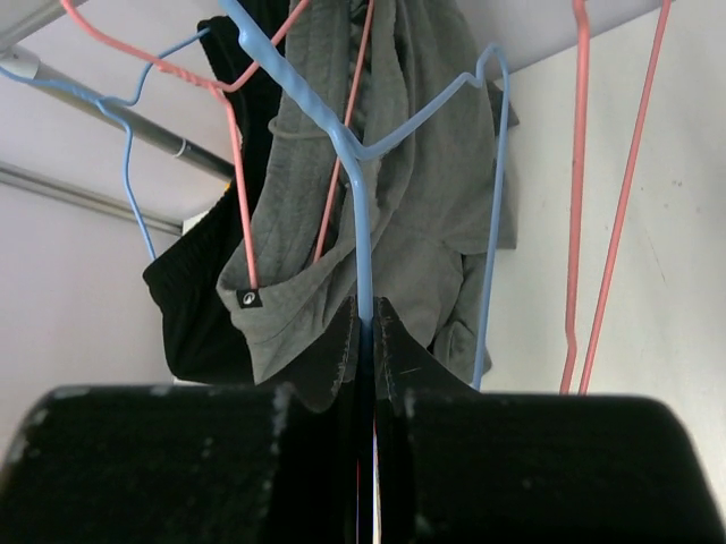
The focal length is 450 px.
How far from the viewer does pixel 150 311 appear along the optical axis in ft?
2.997

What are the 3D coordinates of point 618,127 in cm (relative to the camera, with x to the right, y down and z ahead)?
(31.8, -19.9, 55.8)

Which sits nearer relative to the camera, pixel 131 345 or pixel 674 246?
pixel 674 246

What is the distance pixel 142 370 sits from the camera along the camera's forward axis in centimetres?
86.9

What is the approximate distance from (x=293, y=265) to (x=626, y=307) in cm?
39.0

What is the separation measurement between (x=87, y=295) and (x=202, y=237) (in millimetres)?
613

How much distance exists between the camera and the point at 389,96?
0.364 meters

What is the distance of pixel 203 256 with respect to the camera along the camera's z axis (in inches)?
14.40

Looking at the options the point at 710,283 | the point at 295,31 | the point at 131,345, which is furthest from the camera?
the point at 131,345

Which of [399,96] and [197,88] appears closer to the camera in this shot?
[399,96]

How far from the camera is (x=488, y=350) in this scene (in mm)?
576

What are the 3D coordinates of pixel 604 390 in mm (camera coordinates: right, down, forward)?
(260, 129, 489)

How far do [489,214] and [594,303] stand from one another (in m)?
0.173

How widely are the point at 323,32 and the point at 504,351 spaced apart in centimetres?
42.5

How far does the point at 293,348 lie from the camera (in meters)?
0.330

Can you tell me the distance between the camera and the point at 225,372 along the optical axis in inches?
14.88

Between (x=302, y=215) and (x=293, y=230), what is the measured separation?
0.59 inches

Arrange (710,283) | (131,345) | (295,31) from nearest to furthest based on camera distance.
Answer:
(295,31) → (710,283) → (131,345)

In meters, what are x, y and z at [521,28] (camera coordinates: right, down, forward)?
(0.183, -0.318, 0.537)

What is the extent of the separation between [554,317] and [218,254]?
0.405 m

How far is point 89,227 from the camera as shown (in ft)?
2.762

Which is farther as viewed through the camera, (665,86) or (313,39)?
(665,86)

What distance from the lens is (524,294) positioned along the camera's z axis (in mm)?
570
